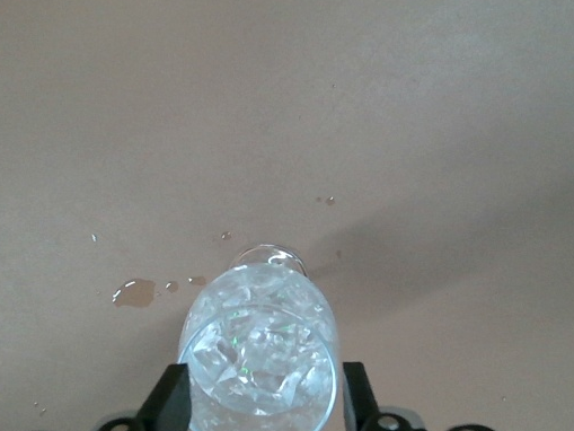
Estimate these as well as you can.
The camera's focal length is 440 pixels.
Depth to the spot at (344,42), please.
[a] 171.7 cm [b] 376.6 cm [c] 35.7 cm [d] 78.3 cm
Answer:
c
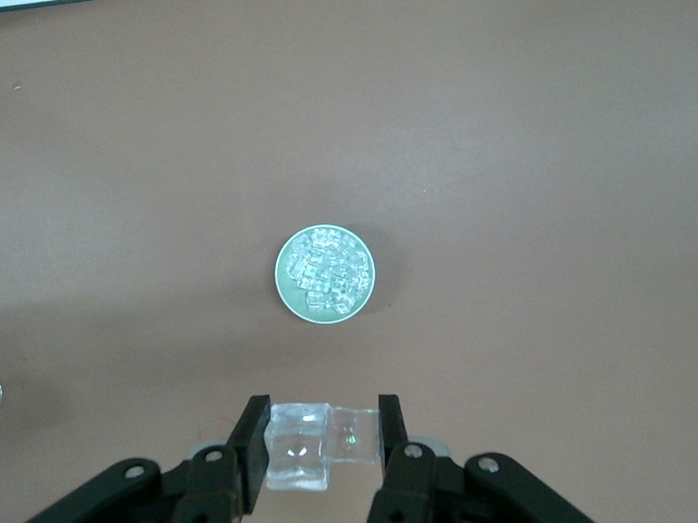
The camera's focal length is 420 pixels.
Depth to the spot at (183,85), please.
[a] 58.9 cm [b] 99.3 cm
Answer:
a
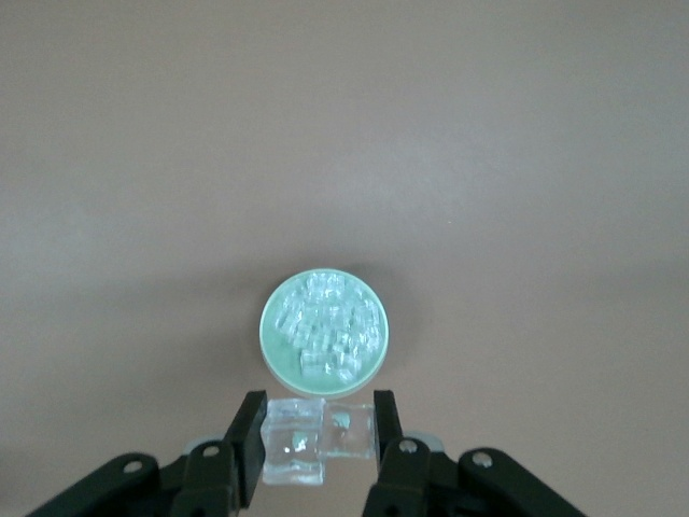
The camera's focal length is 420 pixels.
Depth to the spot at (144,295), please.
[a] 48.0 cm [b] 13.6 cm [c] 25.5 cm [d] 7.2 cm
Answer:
a
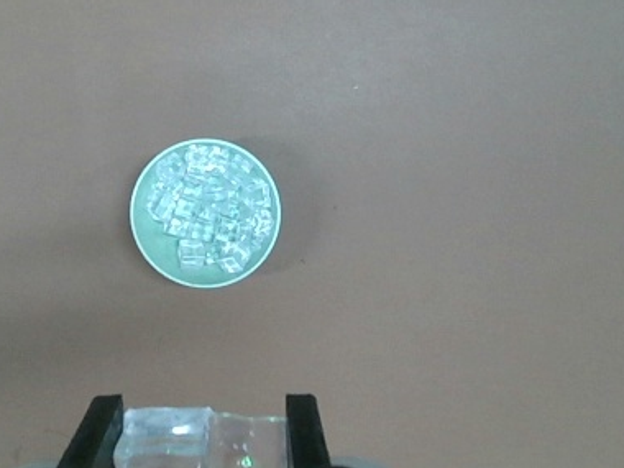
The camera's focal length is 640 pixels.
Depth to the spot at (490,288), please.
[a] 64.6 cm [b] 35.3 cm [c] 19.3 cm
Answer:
a
